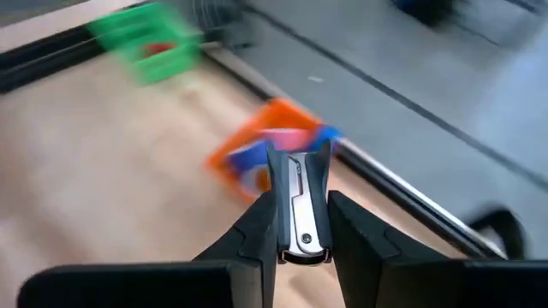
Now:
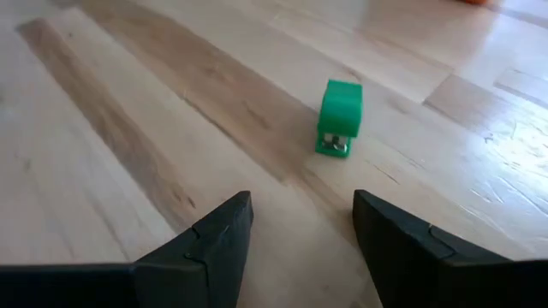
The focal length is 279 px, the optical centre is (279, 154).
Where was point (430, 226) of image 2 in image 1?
on the gripper
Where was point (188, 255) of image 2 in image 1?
on the gripper
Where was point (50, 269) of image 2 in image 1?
on the gripper
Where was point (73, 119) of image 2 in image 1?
out of view
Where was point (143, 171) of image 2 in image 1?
out of view
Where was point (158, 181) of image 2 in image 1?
out of view
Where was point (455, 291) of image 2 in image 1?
on the gripper
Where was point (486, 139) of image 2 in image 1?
out of view
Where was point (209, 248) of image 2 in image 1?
on the gripper
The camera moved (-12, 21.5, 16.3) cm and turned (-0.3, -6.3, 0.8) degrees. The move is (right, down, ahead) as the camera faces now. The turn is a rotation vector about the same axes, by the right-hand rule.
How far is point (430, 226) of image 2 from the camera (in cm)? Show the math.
Same point in image 1: it moves with the camera, so can't triangulate
Depth by eye ≈ 7.5 cm
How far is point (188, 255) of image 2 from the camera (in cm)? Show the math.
Same point in image 1: it moves with the camera, so can't triangulate
Depth by eye ≈ 6.0 cm
